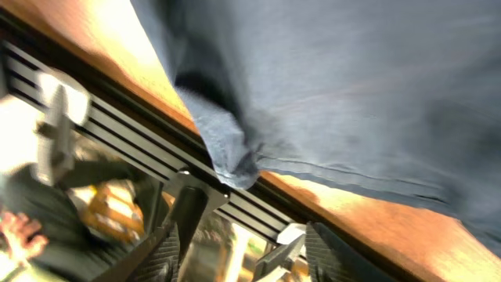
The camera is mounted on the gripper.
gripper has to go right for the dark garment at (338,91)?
Yes
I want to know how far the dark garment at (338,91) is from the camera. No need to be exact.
About 13cm from the camera.
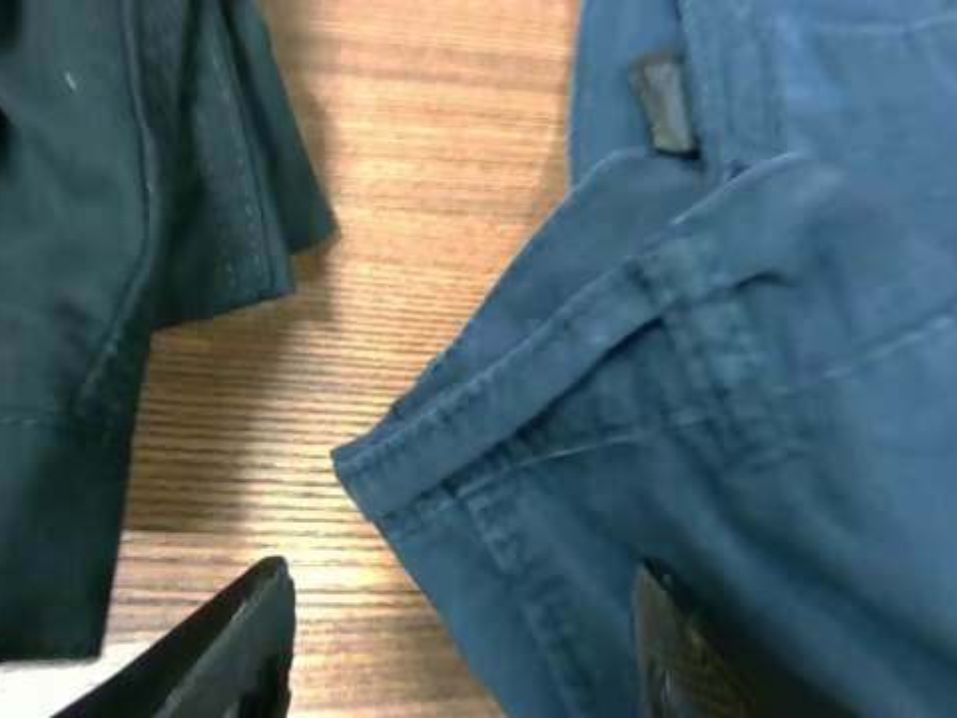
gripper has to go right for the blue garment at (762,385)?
Yes
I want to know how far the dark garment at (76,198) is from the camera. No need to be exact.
About 11cm from the camera.
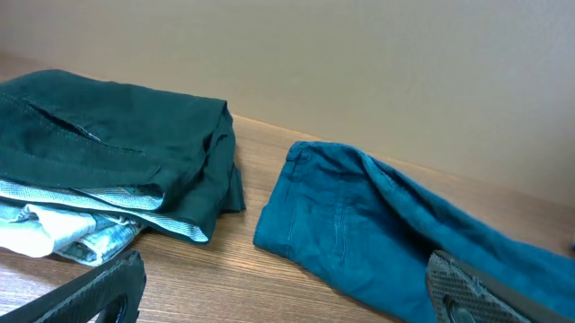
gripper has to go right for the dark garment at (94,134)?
No
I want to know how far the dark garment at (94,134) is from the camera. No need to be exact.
About 30cm from the camera.
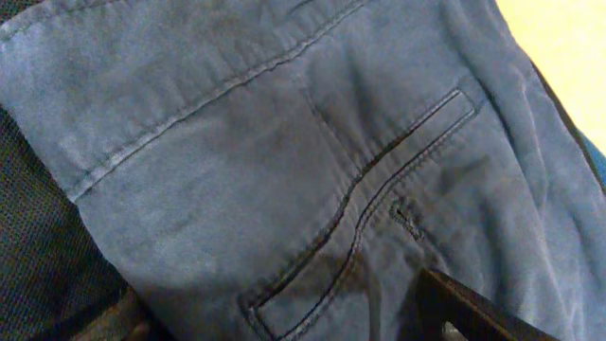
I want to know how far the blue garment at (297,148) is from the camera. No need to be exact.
About 10cm from the camera.
